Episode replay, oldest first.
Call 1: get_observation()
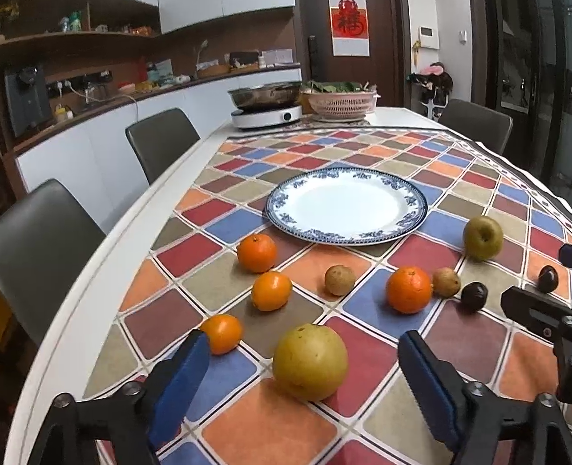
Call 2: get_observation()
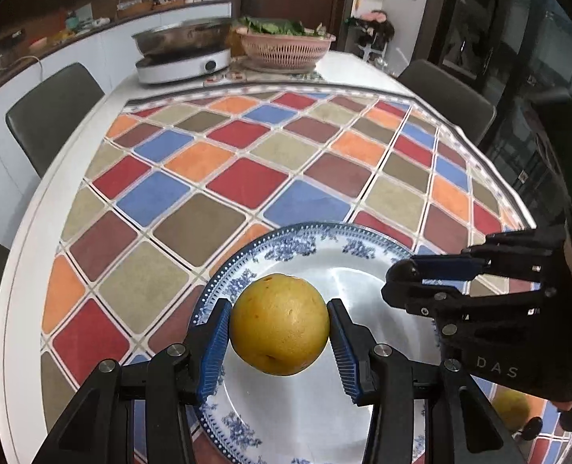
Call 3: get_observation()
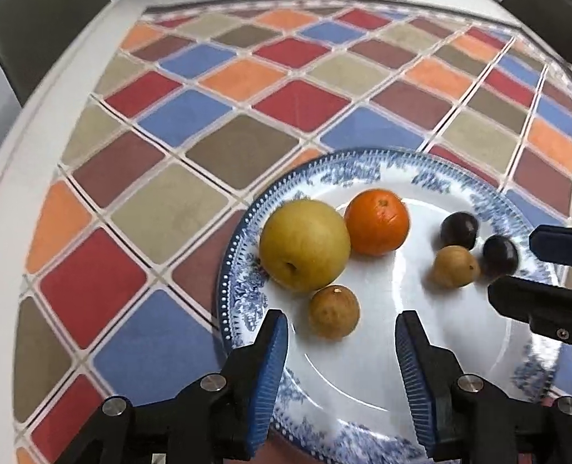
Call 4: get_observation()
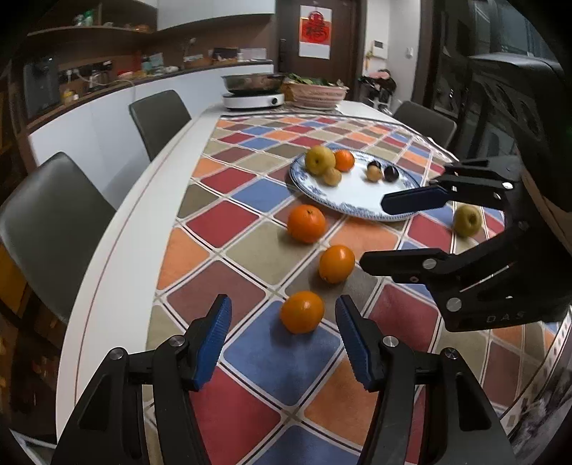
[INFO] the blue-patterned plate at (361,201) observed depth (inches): 11
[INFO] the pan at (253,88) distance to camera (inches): 26
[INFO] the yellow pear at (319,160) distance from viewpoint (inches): 12
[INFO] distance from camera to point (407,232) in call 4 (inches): 10
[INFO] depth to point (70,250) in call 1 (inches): 23
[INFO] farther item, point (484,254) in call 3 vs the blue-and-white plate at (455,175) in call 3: blue-and-white plate at (455,175) in call 3
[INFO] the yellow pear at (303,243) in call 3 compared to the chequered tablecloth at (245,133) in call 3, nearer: yellow pear
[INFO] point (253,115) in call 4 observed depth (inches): 26
